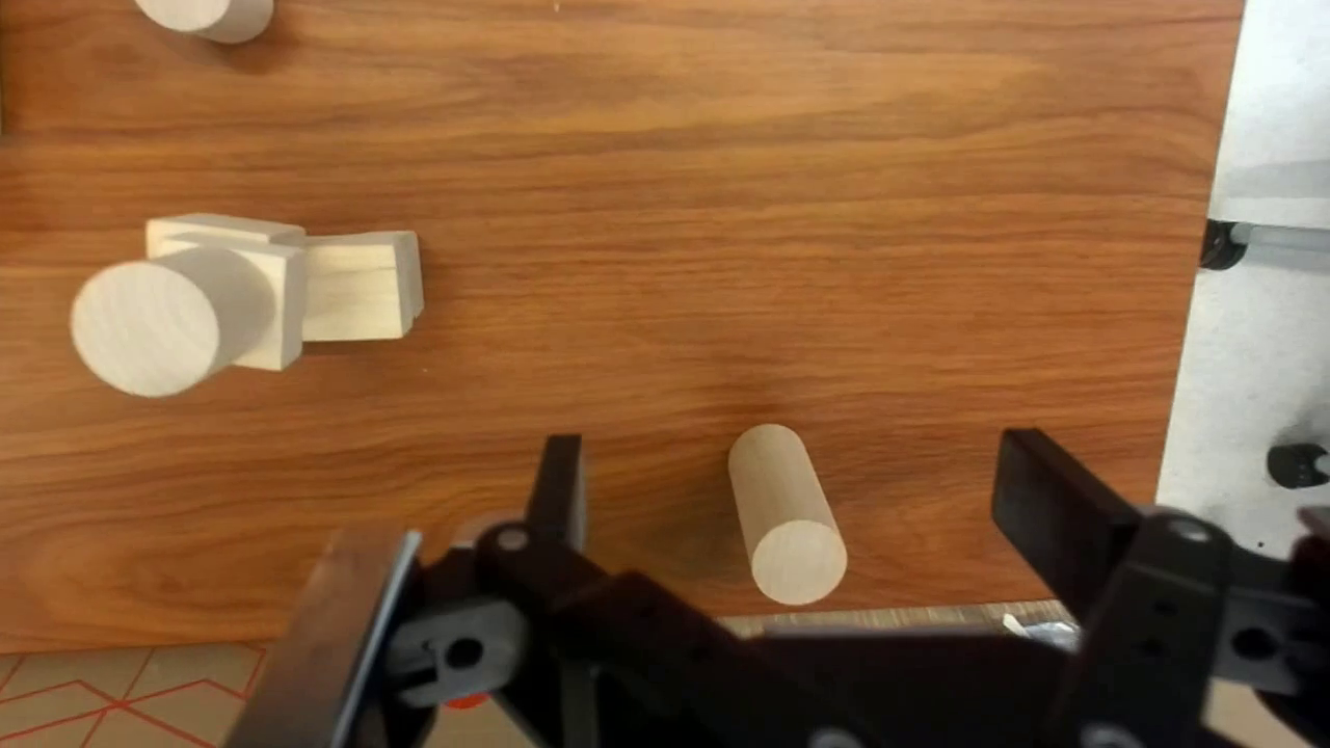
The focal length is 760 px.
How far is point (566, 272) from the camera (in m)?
0.28
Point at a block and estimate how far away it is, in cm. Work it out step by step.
Pixel: (367, 289)
Edges: (363, 234), (363, 339)
Span in pixels = 339 − 234 = 105 px
Physical span ≈ 3.2 cm
Distance = focal length × physical span ÷ span in pixels = 760 × 3.2 ÷ 105 = 23.2 cm
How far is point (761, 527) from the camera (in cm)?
25.2
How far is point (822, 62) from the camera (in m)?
0.26
